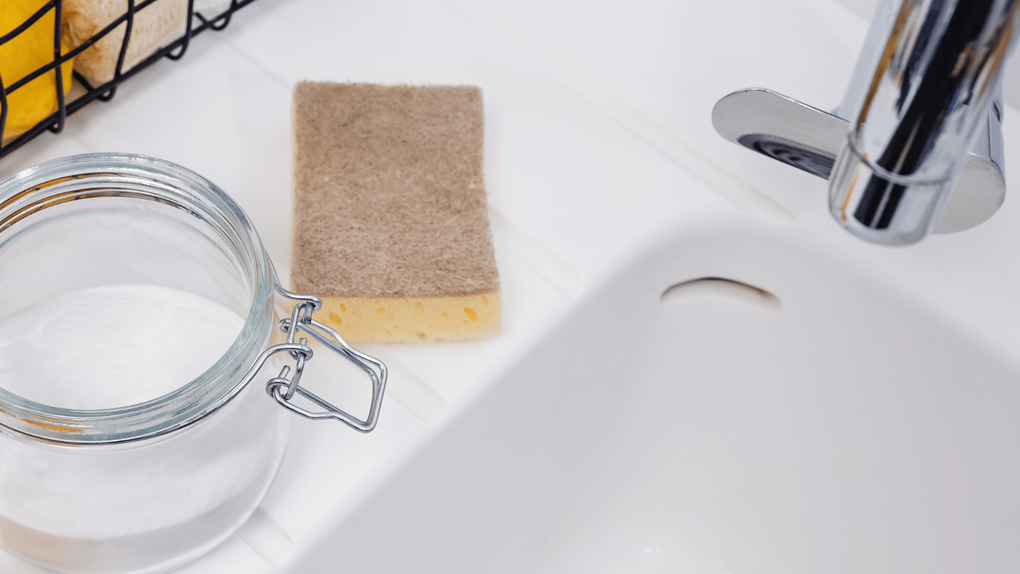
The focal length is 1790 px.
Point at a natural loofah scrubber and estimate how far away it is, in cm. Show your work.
Position in the image: (394, 213)
Edge pixels: (363, 85), (424, 338)
Span in the image = √((424 − 363)² + (338 − 85)²) = 260 px
Real span ≈ 8.7 cm
Distance from the camera = focal length × real span / span in the image = 1790 × 8.7 / 260 = 59.9 cm
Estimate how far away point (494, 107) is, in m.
0.645
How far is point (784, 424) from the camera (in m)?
0.679
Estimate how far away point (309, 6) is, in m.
0.670
